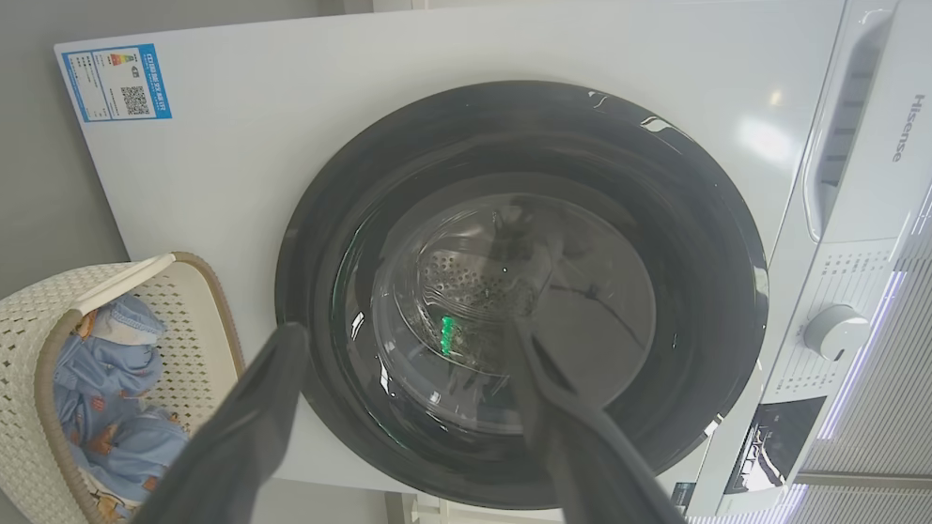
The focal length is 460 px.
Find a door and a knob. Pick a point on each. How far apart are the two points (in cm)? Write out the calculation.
Door: at (344, 233), depth ≈ 44.2 cm
Knob: at (837, 332), depth ≈ 43.5 cm
Offset across the image ≈ 48.7 cm
Depth offset = 44.2 - 43.5 = 0.7 cm
Straight-line distance = √(offset across the image² + depth offset²) = √(48.7² + 0.7²) = 48.7 cm
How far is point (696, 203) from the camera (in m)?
0.382
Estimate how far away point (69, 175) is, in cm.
47.8
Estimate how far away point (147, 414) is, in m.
0.501
